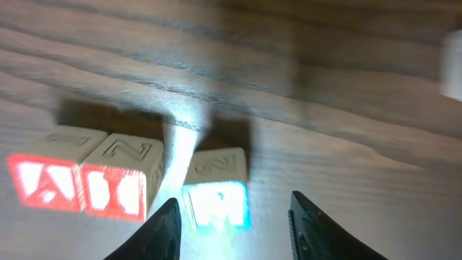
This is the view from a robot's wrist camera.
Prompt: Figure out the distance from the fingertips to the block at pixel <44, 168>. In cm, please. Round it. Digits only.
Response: 8

